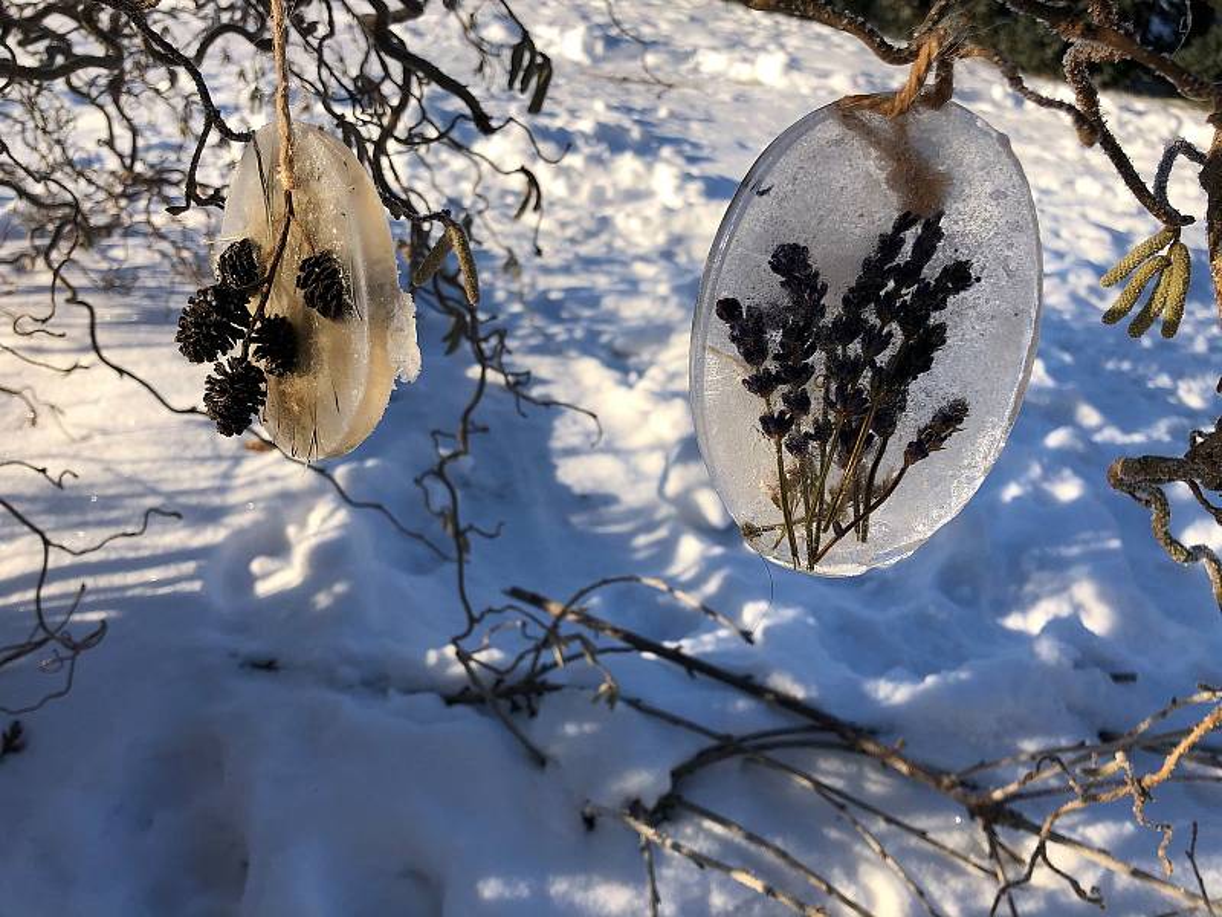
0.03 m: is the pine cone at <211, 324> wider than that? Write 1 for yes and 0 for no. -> 0
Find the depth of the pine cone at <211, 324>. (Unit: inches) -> Approximately 18 in.
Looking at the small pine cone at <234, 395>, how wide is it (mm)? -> I'd say 18 mm.
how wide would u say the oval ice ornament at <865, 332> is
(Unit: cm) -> Approximately 10 cm.
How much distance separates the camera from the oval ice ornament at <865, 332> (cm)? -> The camera is 44 cm from the oval ice ornament at <865, 332>.
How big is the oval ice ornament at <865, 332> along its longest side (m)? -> It comes to about 0.13 m.
